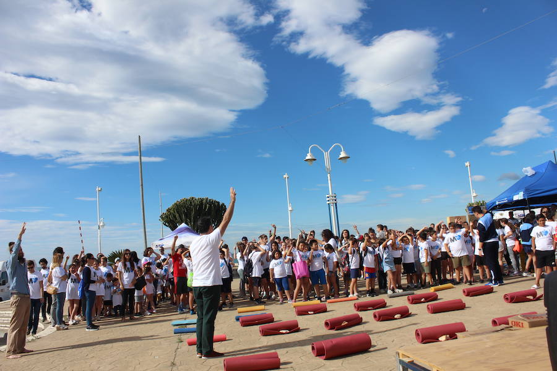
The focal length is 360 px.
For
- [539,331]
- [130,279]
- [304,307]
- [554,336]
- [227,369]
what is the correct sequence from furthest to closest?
[130,279]
[304,307]
[227,369]
[539,331]
[554,336]

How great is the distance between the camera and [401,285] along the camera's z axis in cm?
1195

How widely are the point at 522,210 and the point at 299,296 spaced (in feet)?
48.4

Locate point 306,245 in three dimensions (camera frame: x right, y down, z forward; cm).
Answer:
(83, 180, 1096)

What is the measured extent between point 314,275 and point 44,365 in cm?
688

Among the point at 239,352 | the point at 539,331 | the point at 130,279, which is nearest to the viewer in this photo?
the point at 539,331

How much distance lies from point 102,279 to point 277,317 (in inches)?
212

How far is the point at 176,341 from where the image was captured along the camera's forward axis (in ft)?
23.5

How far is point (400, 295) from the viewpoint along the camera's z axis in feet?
33.0

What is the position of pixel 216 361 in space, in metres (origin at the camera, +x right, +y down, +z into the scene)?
(-0.93, 2.65, 5.48)

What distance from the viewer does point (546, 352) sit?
10.6ft

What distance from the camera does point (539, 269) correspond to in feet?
30.1

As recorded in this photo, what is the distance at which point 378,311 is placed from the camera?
24.5 ft

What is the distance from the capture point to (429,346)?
3.85m

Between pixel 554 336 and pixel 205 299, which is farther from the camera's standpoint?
pixel 205 299

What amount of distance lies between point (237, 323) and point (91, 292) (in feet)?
12.3

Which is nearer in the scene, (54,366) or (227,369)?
(227,369)

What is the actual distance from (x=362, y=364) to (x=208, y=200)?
36.5 metres

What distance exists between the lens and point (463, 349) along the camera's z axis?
11.9 ft

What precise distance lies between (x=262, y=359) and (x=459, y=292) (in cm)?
726

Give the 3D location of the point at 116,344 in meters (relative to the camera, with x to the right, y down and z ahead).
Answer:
(-3.26, 3.20, 7.35)

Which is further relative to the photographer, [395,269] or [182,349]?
[395,269]

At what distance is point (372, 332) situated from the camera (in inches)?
260
